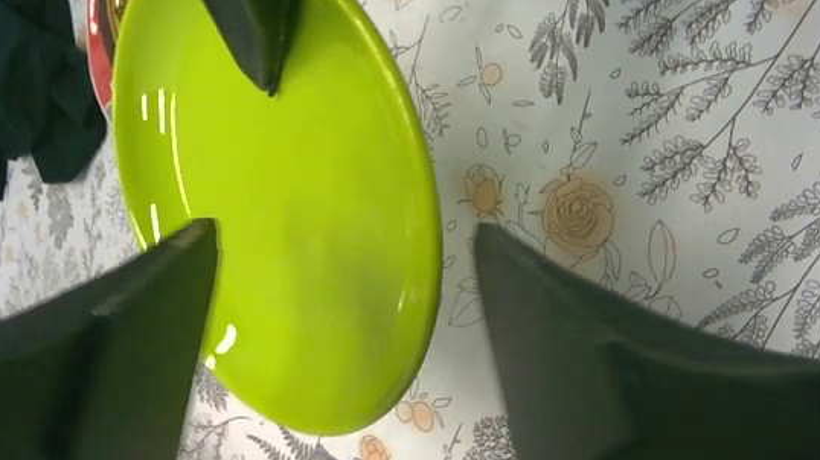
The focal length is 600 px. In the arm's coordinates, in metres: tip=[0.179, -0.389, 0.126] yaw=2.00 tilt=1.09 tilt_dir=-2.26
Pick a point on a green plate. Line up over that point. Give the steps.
Green plate: at (313, 175)
Spot straight below the gripper: (376, 232)
Offset right in the image ≈ -0.025 m
Offset up in the image ≈ 0.016 m
Image right, in the arm's axes = (cos(yaw), sin(yaw)) = (cos(2.00), sin(2.00)) = (-0.416, 0.909)
Image up, in the arm's axes = (-sin(yaw), cos(yaw)) = (-0.909, -0.416)
Move = offset right × image right + offset up × image up = -0.025 × (-0.416, 0.909) + 0.016 × (-0.909, -0.416) = (-0.004, -0.029) m
Goal = tip + move = (0.179, -0.389) + (-0.004, -0.029) = (0.175, -0.418) m
Distance to move = √((-0.004)² + (-0.029)²) = 0.029 m
Lined up to begin with (within 0.02 m)? 0.029 ≥ 0.02, so no
